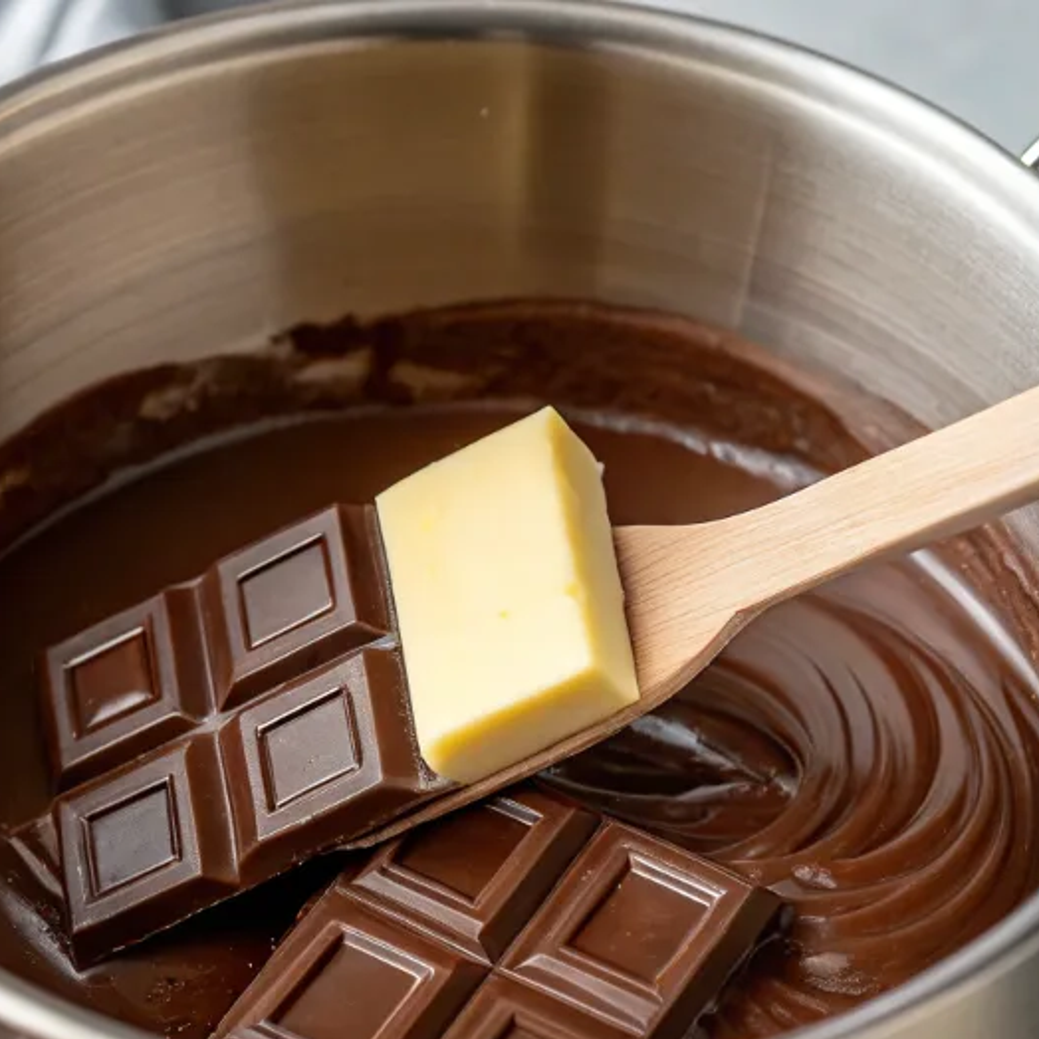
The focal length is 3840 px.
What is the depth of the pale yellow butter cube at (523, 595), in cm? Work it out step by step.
Edge pixels: (481, 438), (538, 752)
Actual span ≈ 3.9 cm
Span in the image = √((538 − 481)² + (752 − 438)²) = 319 px
Depth = focal length × actual span ÷ span in the image = 3840 × 3.9 ÷ 319 = 46.9 cm
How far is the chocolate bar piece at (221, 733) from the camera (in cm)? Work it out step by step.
Edge pixels: (370, 507), (78, 962)
Actual span ≈ 6.7 cm
Span in the image = √((370 − 78)² + (962 − 507)²) = 541 px
Depth = focal length × actual span ÷ span in the image = 3840 × 6.7 ÷ 541 = 47.6 cm
